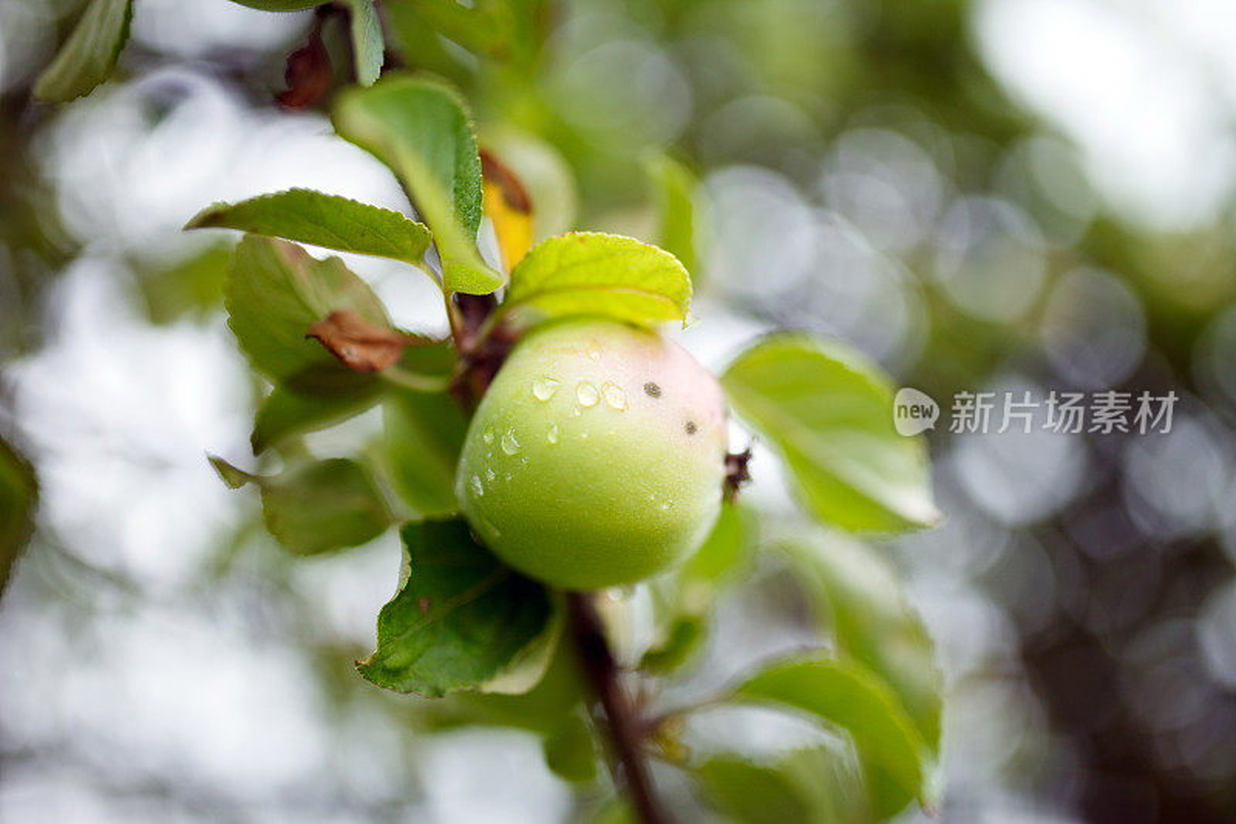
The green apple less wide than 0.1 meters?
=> Yes
